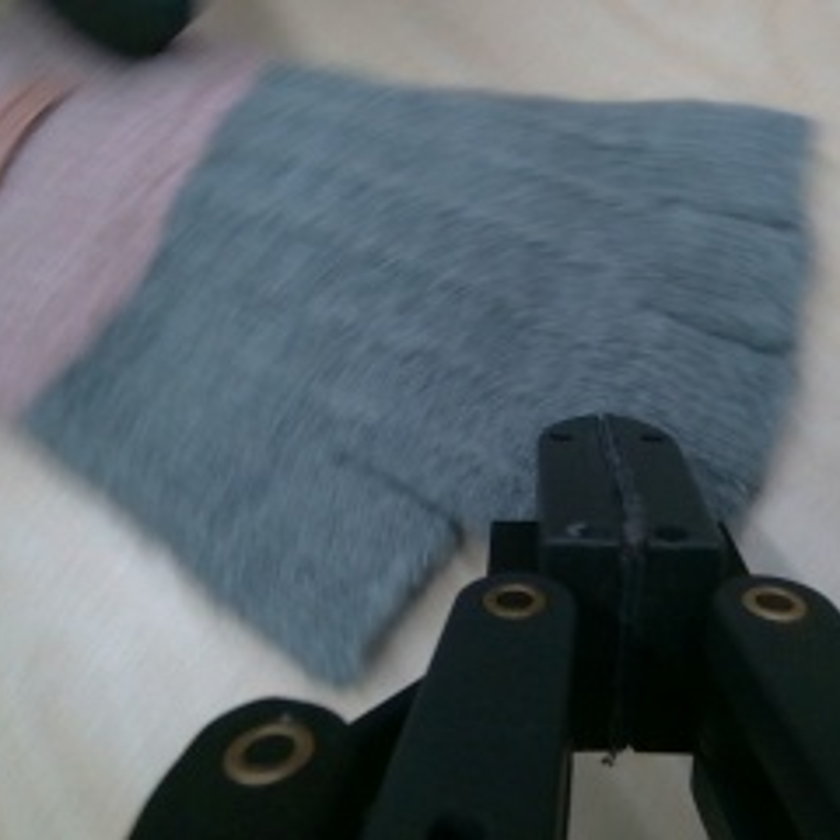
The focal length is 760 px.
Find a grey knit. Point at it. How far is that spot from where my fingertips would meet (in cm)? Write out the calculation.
Where the fingertips would meet: at (583, 478), depth ≈ 11.2 cm
Grey knit: at (467, 267), depth ≈ 11.6 cm
Forward = object depth - fingertip depth = 11.6 - 11.2 = 0.4 cm
Right of the fingertips ≈ -1.7 cm
Down from the fingertips ≈ -3.2 cm
Total distance = √(forward² + right² + down²) = √(0.4² + (-1.7)² + (-3.2)²) = 3.6 cm
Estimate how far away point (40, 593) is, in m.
0.118
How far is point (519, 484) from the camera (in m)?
0.098
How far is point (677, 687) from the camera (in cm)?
7.6
